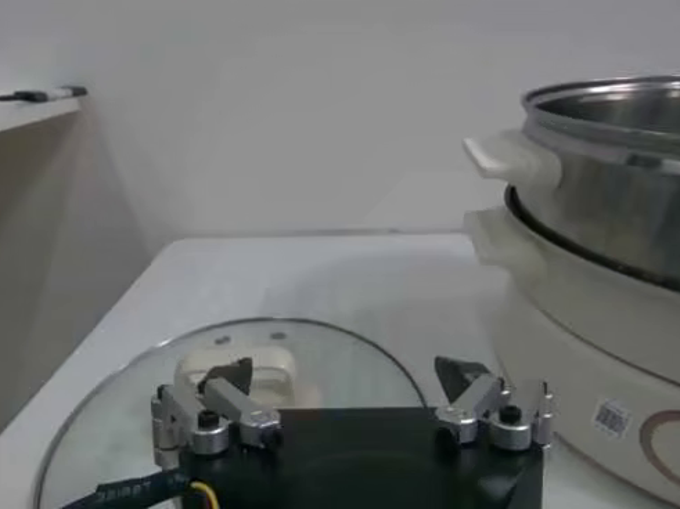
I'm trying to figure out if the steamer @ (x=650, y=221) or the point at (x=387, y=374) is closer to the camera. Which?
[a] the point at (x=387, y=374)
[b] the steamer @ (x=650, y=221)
[b] the steamer @ (x=650, y=221)
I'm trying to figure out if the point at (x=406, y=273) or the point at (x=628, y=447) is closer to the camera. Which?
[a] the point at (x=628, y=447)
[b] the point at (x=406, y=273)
[a] the point at (x=628, y=447)
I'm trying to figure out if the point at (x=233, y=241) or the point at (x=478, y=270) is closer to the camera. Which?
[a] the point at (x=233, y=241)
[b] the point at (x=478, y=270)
[b] the point at (x=478, y=270)
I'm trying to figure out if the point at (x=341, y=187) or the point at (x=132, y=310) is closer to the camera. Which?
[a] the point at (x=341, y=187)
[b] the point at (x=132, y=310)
[b] the point at (x=132, y=310)
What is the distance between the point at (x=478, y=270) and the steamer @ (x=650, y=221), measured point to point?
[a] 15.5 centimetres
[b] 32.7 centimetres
[b] 32.7 centimetres
